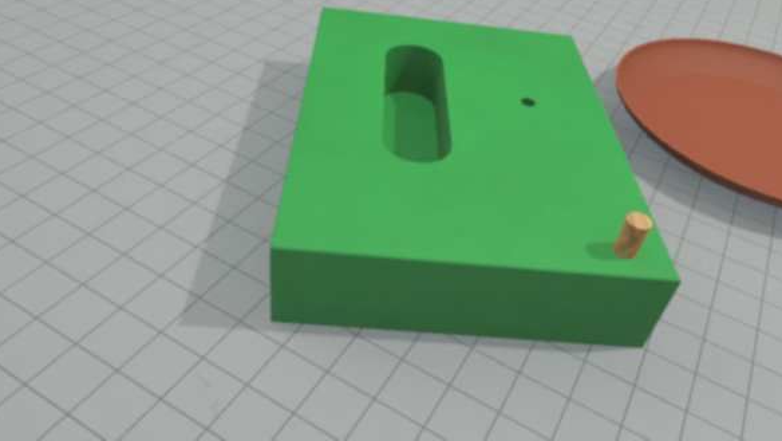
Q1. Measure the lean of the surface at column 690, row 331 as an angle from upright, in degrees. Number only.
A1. 90

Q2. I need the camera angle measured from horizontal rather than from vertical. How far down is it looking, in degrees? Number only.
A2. 42

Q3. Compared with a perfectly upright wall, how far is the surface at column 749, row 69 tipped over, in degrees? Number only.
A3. 57

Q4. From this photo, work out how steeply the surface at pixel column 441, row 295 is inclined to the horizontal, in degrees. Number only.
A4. 90

